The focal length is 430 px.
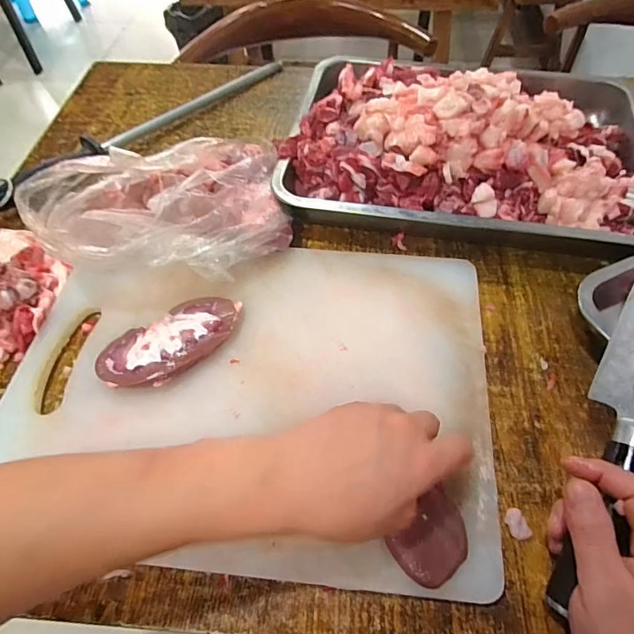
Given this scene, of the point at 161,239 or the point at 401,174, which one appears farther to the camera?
the point at 401,174

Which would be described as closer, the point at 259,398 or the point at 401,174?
the point at 259,398

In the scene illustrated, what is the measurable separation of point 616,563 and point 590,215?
319mm

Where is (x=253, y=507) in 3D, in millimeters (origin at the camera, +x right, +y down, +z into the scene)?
(-31, 93, 207)

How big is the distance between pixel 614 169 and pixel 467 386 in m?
0.321

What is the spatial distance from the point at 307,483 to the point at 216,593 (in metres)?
0.134

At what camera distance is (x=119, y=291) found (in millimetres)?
420

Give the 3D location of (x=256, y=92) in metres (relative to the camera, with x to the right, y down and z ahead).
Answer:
(-0.083, -0.314, 0.635)

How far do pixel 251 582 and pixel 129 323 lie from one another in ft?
0.790

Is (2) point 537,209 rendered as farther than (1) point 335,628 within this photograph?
Yes

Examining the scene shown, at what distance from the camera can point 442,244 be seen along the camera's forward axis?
0.453 m

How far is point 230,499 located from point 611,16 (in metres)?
1.075

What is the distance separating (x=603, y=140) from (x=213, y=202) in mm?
442

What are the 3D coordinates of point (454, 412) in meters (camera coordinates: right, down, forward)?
(0.108, 0.076, 0.332)

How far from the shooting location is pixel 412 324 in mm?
382

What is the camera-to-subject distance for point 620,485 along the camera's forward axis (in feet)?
0.780

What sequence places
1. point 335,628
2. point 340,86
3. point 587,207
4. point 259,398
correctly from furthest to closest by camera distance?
1. point 340,86
2. point 587,207
3. point 259,398
4. point 335,628

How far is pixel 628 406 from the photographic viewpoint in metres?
0.273

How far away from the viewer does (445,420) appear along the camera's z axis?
32.9 cm

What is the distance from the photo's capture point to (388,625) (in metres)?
0.265

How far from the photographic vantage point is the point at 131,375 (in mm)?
349

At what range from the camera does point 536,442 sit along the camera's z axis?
329 millimetres

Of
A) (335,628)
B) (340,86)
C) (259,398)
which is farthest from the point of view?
(340,86)
